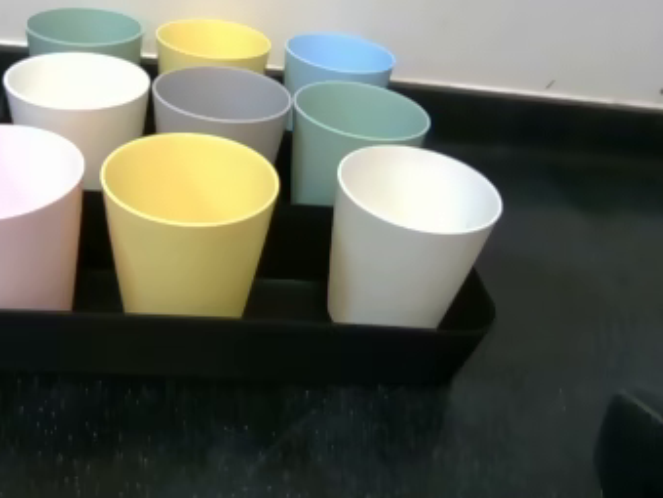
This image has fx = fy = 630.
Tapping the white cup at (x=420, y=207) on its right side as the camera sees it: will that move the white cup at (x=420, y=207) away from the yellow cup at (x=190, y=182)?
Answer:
no
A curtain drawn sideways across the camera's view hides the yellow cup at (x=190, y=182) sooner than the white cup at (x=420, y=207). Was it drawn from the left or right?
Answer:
left
